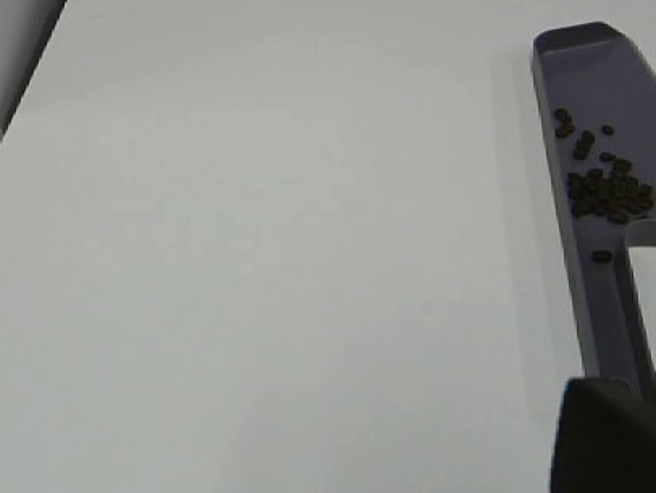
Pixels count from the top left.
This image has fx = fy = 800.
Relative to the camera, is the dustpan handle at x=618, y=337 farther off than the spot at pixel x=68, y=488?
yes
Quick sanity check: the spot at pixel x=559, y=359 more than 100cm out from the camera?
no
